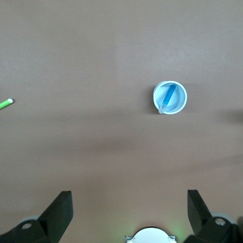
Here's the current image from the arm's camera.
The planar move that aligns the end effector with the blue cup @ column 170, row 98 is 9.3 centimeters to the right and 8.1 centimeters up.
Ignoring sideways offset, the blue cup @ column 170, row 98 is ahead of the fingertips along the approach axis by 40.8 centimeters.
